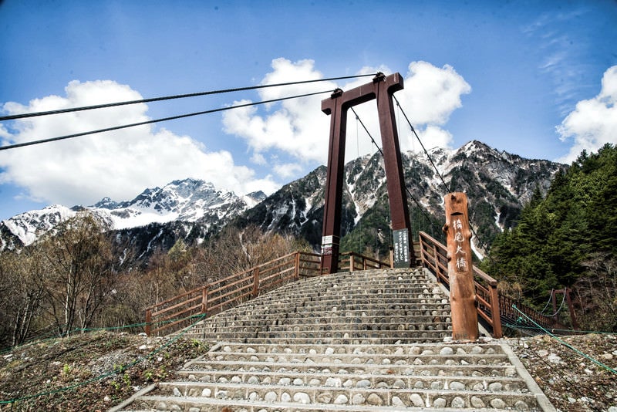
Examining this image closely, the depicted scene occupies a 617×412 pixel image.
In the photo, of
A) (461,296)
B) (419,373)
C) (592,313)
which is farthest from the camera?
(592,313)

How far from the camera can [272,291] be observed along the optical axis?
10.2 m

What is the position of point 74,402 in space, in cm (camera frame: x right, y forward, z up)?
(-309, 441, -259)

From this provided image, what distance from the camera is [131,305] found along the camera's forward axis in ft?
79.7

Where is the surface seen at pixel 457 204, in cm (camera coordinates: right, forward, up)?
(256, 574, 3)

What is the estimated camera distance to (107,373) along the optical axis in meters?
5.05

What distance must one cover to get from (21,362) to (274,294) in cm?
560

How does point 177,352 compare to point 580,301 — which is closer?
point 177,352

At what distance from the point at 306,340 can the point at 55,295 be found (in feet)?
57.9

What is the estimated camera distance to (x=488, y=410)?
3104 millimetres

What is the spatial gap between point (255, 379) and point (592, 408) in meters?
3.58

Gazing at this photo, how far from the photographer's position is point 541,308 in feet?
92.3

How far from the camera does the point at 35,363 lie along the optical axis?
593cm

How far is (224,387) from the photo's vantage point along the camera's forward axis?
4145 millimetres

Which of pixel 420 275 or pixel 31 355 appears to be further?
pixel 420 275

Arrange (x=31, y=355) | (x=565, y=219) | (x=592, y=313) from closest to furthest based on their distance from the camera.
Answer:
(x=31, y=355) < (x=592, y=313) < (x=565, y=219)

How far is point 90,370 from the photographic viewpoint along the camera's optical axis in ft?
17.1

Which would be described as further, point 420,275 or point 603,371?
point 420,275

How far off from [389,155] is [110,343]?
10620 mm

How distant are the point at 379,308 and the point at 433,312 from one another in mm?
1105

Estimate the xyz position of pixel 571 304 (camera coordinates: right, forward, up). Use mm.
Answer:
(14521, 18500, -5437)

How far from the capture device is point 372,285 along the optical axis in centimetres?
873

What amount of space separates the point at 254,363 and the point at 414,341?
2.60m
